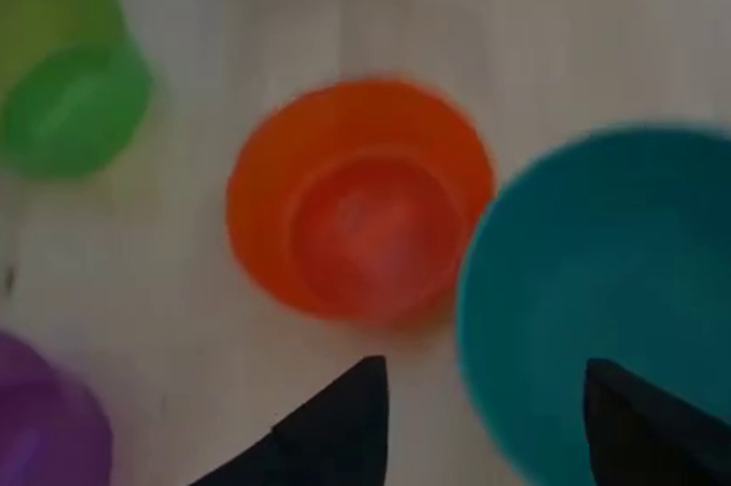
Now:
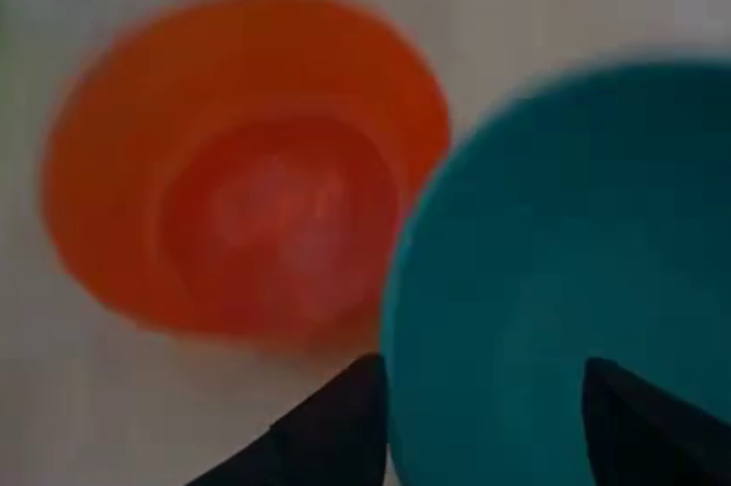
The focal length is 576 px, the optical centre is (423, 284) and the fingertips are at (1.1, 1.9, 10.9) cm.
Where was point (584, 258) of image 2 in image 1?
[591, 267]
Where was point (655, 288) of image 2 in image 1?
[643, 287]
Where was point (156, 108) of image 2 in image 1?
[285, 161]
